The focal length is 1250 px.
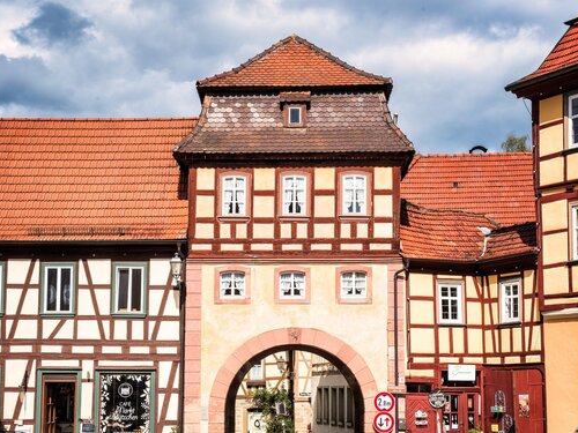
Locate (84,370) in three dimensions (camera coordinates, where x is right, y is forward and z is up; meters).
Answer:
(-5.99, 36.72, -4.51)

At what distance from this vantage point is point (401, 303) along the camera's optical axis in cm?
3634

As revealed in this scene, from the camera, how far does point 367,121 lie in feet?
123

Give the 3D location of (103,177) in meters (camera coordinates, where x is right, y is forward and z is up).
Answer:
(-5.84, 39.38, 1.24)

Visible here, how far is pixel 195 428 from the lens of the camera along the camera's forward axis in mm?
35711

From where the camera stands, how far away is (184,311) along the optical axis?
36517 millimetres

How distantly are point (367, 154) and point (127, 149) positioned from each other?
8380mm

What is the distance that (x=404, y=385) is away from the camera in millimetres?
36060

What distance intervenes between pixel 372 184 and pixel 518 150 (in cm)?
2850

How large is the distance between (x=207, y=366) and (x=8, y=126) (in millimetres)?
11536

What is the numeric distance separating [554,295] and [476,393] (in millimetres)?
4505

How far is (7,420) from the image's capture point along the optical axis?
36494 millimetres

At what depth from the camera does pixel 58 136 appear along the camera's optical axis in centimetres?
4116

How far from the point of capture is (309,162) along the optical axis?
37015mm

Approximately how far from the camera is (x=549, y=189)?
35.2 metres

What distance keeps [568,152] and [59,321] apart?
15415 mm

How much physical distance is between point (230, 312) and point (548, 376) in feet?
30.0

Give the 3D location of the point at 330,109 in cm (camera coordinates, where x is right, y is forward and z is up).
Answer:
(124, 3793, 325)
